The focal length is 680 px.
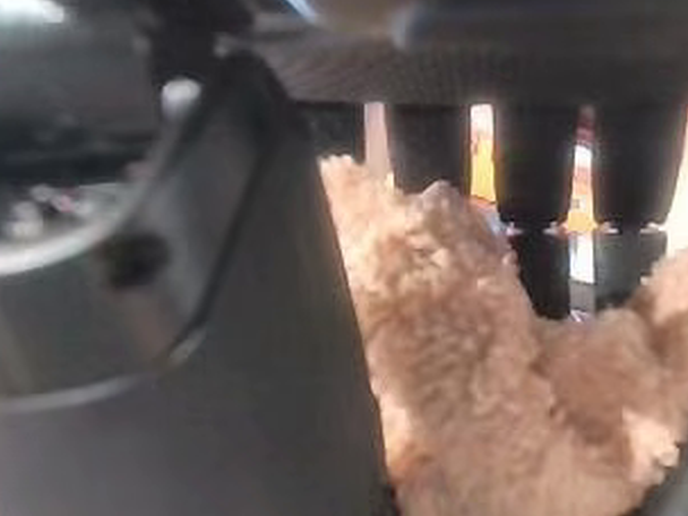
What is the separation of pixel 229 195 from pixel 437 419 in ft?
0.124

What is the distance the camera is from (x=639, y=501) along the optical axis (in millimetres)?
68

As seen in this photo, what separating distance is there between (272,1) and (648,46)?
3.2cm

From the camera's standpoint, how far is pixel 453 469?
7.3 cm

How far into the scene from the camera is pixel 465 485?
0.238ft

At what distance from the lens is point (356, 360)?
64 millimetres

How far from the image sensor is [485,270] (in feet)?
0.256

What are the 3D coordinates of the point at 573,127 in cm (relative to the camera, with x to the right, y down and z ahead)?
(4.1, -2.4, 11.7)

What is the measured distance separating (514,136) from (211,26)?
75 millimetres

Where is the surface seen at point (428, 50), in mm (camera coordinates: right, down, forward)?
(8, -19, 63)

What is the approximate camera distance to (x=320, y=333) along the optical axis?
57mm

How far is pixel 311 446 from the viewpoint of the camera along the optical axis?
0.058 m

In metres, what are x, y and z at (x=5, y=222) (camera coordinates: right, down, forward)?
(-0.021, -0.002, 0.048)

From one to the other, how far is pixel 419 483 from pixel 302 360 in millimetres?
28

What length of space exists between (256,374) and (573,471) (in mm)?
37

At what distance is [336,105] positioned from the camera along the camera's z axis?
113 millimetres

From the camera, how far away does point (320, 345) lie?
5.8 cm
